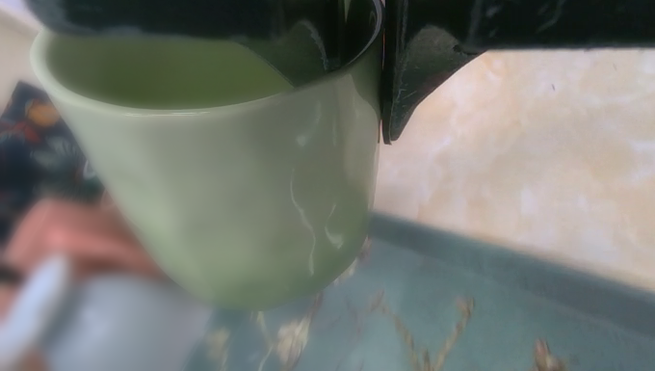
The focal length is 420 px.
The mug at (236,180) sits 9.8 cm from the camera.
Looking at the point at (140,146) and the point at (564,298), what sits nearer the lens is the point at (140,146).
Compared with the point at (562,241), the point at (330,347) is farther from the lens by 4.1 cm.
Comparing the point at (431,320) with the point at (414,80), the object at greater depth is the point at (431,320).
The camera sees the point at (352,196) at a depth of 12.0 cm.
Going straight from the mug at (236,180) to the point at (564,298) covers 12.8 cm.
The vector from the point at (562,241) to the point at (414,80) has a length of 11.8 cm.
